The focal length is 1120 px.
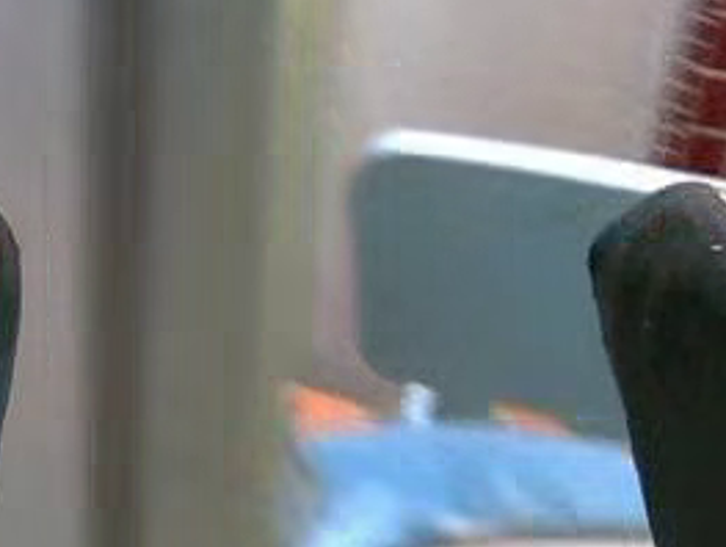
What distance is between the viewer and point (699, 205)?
9.7 centimetres

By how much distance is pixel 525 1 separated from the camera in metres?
0.94

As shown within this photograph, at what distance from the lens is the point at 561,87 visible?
96.6 cm

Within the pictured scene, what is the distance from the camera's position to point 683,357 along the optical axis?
91 mm

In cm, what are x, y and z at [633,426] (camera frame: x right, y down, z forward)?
(2.3, 1.3, 10.2)

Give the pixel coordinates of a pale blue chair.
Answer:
(514, 283)

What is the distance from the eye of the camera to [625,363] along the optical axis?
103mm

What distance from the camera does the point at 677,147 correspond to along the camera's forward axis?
958 millimetres

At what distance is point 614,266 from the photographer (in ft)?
0.34

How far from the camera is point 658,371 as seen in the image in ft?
0.31

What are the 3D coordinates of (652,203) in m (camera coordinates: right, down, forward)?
(0.025, -0.006, 0.101)
